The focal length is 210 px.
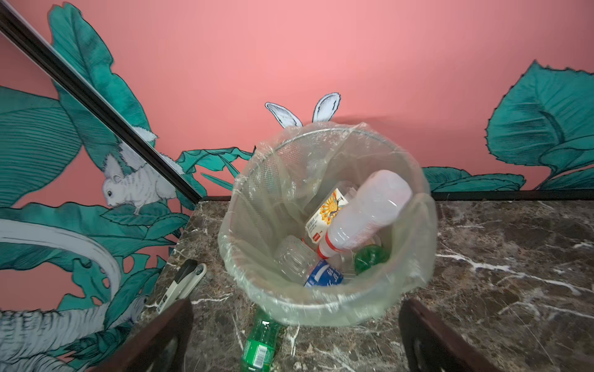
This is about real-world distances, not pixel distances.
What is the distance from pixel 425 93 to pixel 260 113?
341 mm

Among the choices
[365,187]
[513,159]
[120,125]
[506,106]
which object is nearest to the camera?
[365,187]

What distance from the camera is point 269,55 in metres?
0.39

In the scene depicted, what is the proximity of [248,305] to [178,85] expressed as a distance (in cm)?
51.9

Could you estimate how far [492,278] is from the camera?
0.39 m

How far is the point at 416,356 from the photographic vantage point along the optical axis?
8.2 cm

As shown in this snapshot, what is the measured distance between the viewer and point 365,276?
201 millimetres

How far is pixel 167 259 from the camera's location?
74.5 centimetres

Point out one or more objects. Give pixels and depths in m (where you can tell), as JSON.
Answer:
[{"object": "orange sun-like label", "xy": [328, 214]}, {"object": "whitish bottle", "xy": [366, 212], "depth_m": 0.251}]

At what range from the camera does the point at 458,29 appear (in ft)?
1.00

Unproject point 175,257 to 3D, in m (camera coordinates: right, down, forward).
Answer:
(-0.387, 0.197, 0.680)

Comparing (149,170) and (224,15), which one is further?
(149,170)

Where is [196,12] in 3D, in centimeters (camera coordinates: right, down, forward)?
(-17.2, -29.5, 36.5)

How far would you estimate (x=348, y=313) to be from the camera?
19.8 centimetres

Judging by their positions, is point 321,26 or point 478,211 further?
point 478,211

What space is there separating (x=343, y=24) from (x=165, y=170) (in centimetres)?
67.8

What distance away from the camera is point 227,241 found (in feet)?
0.91

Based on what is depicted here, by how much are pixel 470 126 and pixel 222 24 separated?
0.50m
